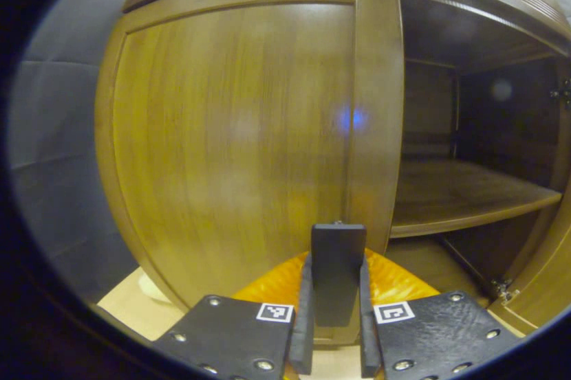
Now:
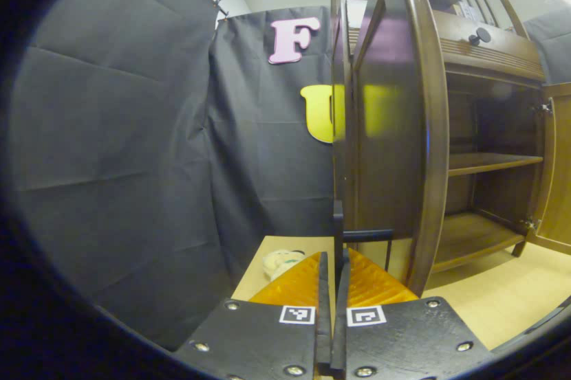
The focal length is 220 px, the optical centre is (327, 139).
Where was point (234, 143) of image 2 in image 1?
hidden
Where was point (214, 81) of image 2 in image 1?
hidden
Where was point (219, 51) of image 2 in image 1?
hidden
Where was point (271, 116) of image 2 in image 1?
hidden
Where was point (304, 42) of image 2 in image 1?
hidden
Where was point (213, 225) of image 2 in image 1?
hidden
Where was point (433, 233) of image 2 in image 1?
moved
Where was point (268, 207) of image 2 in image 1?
hidden
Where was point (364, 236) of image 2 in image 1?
moved
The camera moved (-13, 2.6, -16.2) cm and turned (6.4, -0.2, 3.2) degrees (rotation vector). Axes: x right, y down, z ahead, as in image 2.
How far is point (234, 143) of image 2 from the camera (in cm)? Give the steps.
Match in image 1: hidden, so can't triangulate
Depth by eye: about 105.1 cm
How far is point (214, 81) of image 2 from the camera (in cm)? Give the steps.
Match in image 1: hidden, so can't triangulate
Depth by eye: about 110.3 cm
